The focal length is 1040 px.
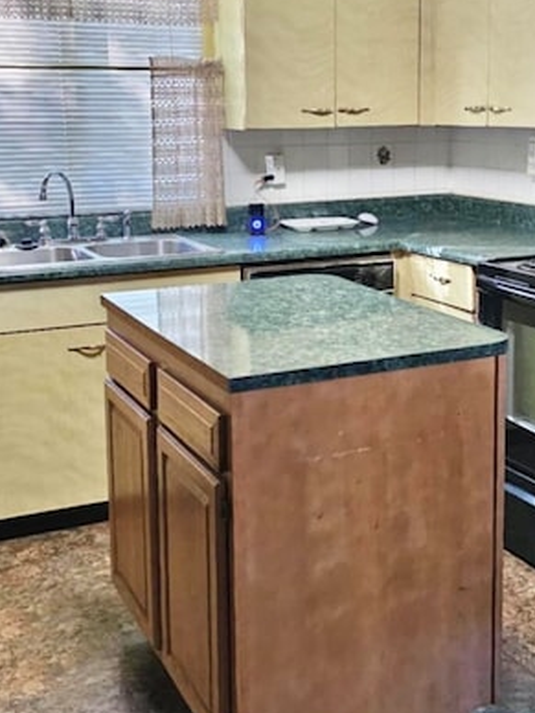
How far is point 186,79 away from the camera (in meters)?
4.01

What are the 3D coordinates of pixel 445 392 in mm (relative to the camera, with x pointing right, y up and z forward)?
(360, -71, 2075)

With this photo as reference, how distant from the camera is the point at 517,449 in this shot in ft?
10.8

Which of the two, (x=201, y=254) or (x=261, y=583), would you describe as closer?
(x=261, y=583)

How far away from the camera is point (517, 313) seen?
10.6 ft

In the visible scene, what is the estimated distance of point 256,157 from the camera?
429 centimetres

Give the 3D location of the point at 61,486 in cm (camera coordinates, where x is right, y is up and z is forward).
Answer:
(-68, -43, 363)

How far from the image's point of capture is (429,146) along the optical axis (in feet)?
15.1

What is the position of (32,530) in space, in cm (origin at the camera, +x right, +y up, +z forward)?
(-78, -57, 365)

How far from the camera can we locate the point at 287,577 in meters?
2.03

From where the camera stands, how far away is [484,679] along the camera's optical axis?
2.27 meters

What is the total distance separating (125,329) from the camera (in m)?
2.60

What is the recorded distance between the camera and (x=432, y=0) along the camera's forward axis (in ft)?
13.5

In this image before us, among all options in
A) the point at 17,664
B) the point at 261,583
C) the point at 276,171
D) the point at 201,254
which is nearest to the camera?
the point at 261,583

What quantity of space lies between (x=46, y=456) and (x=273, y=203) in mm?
1436

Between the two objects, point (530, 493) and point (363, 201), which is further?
point (363, 201)

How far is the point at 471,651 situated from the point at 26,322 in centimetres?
186

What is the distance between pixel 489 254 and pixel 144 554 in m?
1.57

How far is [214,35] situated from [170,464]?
7.68 feet

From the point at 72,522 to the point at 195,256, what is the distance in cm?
101

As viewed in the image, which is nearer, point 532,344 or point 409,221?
point 532,344

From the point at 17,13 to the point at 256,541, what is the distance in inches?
100

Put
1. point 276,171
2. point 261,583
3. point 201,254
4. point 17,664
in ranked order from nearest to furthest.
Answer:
point 261,583
point 17,664
point 201,254
point 276,171
